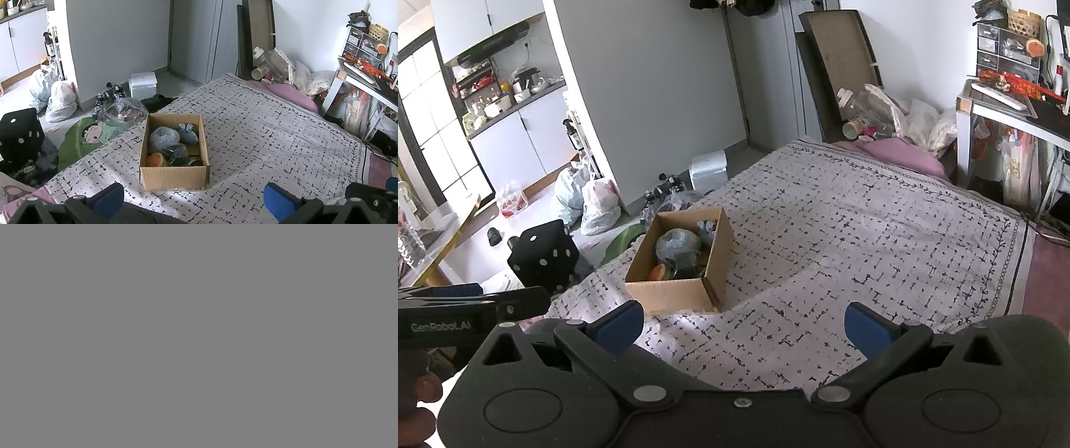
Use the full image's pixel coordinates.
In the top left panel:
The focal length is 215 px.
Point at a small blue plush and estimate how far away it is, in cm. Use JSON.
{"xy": [187, 133], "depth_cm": 61.6}
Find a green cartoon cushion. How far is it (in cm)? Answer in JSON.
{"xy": [84, 137], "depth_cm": 125.7}
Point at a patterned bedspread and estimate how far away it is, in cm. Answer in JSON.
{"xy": [269, 143], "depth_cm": 67.3}
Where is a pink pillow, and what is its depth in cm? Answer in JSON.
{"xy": [292, 93], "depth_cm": 93.4}
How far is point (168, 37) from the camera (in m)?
1.805
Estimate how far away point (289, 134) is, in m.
0.710
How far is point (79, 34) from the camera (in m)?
1.151
